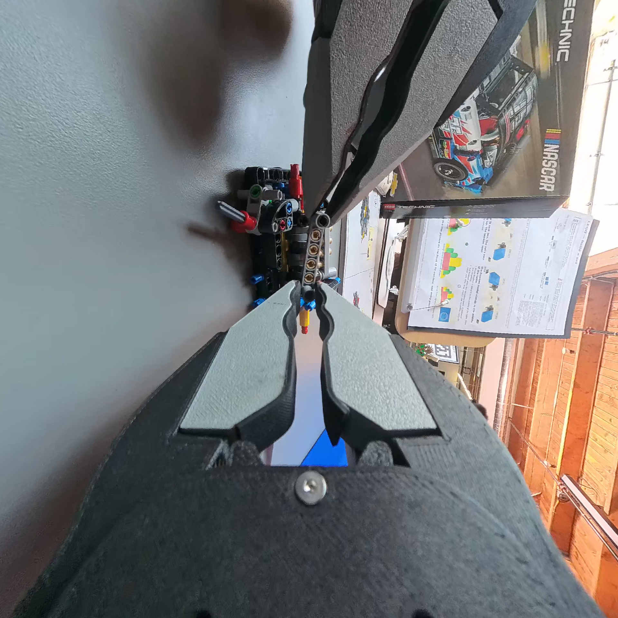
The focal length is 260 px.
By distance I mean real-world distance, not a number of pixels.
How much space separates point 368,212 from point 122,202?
340 millimetres

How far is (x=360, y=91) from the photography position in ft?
0.333

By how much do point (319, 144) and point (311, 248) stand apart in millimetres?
48

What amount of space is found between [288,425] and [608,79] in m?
8.168

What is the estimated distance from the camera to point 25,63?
0.217 feet

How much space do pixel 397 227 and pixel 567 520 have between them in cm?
605.5

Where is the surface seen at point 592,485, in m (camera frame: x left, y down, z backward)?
(-4.158, 2.592, -3.800)

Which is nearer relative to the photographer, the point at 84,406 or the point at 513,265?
the point at 84,406

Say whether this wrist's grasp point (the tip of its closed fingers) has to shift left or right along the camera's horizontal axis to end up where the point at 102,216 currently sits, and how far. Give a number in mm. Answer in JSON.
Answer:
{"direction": "left", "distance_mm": 68}

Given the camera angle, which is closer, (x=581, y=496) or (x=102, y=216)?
(x=102, y=216)

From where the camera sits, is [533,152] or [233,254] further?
[533,152]

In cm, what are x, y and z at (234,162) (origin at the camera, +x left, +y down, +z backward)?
(3.9, -7.7, -13.6)

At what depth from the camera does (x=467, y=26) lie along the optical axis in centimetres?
10.1

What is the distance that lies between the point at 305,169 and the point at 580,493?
5.618m

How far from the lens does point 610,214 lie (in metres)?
4.446

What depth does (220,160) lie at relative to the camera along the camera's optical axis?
0.127 meters

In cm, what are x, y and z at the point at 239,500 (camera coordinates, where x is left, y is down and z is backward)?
(1.3, 3.5, -4.8)

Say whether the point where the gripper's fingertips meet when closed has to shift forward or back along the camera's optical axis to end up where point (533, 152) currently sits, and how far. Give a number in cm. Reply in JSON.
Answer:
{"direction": "forward", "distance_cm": 22.8}

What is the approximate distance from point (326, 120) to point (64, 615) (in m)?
0.144

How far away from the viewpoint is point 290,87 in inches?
6.80

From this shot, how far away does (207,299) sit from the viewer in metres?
0.132

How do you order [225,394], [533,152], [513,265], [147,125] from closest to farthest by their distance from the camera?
[225,394], [147,125], [533,152], [513,265]

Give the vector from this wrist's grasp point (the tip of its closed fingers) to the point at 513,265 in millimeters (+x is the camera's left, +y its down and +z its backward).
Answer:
(-438, -78, -401)

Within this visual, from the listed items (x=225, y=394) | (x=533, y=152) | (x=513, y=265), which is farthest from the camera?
(x=513, y=265)

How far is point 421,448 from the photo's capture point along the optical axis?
6.0 centimetres

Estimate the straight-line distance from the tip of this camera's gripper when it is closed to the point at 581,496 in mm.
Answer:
5512

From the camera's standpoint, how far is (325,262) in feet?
0.560
